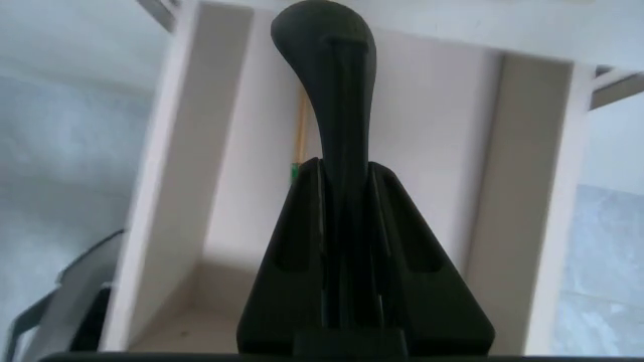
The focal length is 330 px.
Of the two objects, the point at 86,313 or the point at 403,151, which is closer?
the point at 403,151

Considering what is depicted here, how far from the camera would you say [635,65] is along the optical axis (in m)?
0.245

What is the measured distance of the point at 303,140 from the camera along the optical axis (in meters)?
0.417

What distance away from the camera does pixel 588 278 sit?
0.758 metres

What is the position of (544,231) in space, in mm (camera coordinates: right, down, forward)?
(194, 44, 279)

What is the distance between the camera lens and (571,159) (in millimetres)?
281

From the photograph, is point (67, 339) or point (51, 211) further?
point (51, 211)

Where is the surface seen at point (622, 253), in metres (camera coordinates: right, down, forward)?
(0.696, 0.169, 0.745)

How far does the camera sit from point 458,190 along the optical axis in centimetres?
41.8

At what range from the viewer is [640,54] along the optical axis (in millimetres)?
230

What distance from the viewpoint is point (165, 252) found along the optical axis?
1.050 feet

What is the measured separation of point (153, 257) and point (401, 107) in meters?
0.334

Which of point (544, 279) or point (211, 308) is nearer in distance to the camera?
point (544, 279)

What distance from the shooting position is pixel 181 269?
36.5cm

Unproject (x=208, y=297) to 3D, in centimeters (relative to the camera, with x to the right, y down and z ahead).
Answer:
(-14.3, 15.2, 42.5)

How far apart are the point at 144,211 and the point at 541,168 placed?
1.166 ft

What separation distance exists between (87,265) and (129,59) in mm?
384

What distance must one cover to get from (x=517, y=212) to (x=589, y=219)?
1.983 feet

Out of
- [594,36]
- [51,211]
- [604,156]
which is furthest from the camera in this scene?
[51,211]

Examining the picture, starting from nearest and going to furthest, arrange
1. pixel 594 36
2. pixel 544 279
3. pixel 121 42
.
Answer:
pixel 594 36
pixel 544 279
pixel 121 42

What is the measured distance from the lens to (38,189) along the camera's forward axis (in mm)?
865

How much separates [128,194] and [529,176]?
883mm

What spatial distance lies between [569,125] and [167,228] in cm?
37.7
